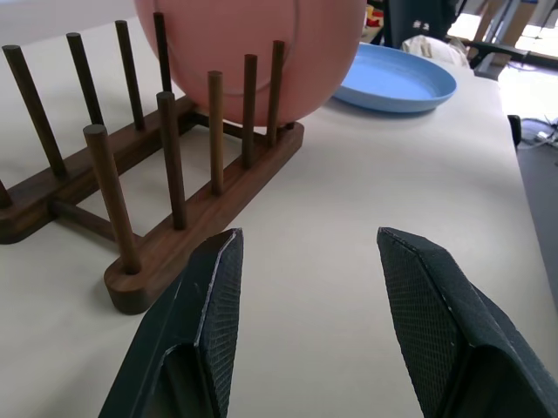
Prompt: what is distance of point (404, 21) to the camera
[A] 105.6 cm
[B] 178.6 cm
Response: A

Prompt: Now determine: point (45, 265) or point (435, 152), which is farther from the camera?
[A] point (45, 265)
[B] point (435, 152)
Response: B

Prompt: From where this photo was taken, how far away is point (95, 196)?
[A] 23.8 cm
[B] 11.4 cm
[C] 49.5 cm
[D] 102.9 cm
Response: A

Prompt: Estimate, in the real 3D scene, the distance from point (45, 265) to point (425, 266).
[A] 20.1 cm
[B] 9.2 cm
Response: A

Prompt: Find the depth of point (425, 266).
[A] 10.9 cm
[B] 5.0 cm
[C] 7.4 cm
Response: C

